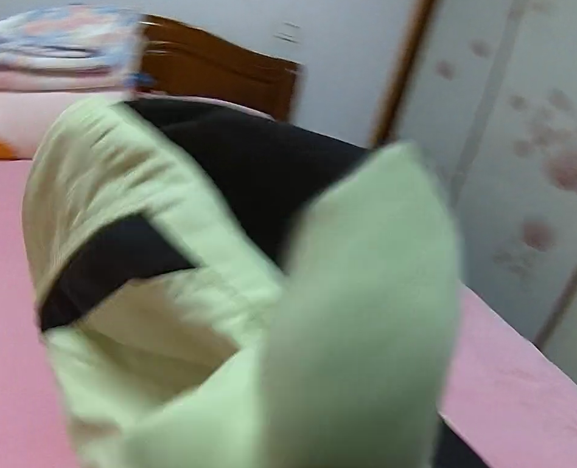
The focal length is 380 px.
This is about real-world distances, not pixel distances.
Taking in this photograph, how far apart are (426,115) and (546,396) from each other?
1.69 meters

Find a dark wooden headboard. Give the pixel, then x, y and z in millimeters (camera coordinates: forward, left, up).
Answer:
(219, 67), at (1570, 320, 762)

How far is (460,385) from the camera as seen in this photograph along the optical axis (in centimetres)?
42.1

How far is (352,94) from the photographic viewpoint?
1974mm

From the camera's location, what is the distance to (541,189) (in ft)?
3.95

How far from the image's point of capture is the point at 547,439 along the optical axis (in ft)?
1.09

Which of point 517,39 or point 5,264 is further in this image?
point 517,39

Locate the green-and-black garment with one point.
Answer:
[305, 376]

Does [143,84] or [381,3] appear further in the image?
[381,3]

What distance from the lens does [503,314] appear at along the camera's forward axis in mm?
1314

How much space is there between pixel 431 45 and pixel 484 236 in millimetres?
1143

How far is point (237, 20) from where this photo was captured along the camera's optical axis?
158.6cm

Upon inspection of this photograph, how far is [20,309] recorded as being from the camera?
1.228ft

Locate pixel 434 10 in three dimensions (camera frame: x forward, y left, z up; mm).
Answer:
(1795, -778, 1346)

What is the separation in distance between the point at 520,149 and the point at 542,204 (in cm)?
25.8

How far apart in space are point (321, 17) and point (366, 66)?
1.268ft

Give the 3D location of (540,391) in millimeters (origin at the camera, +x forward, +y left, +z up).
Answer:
(432, -375, -222)

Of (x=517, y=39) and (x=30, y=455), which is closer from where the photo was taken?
(x=30, y=455)

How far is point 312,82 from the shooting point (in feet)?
6.09
